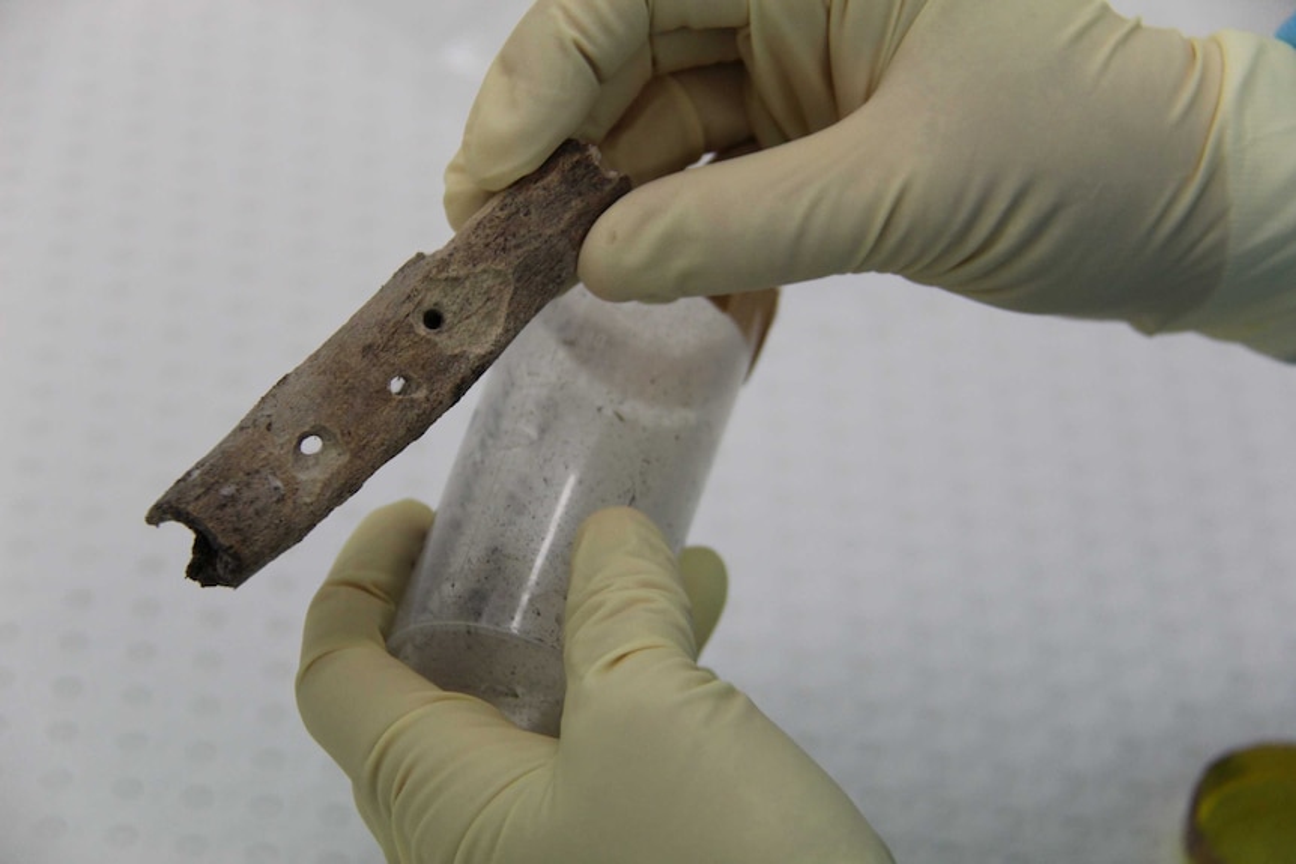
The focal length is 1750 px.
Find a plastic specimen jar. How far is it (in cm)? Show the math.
Position in the image: (563, 471)
Edge pixels: (433, 681), (689, 299)
Size in the image = √((689 - 433)² + (681 - 299)²) = 460 px
Physical size ≈ 9.8 cm
Depth = focal length · physical size / size in the image = 1750 · 9.8 / 460 = 37.3 cm
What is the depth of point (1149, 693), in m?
0.49
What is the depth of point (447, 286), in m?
0.34
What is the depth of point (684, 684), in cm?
32.8
